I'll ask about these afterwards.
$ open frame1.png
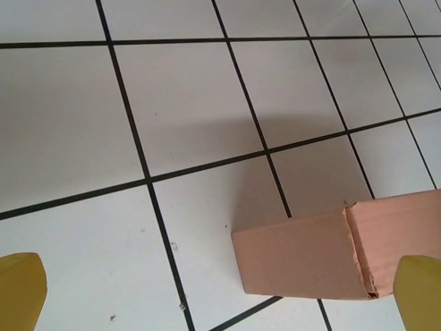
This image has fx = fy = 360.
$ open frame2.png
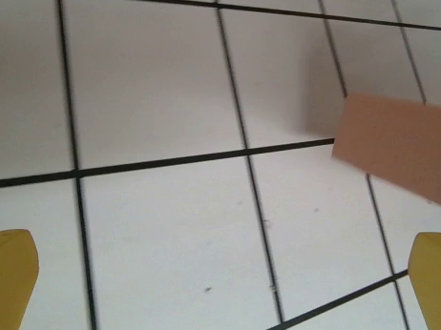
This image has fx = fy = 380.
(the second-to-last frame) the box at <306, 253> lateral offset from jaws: right 4.5 centimeters
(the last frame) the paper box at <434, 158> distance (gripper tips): 14.1 centimeters
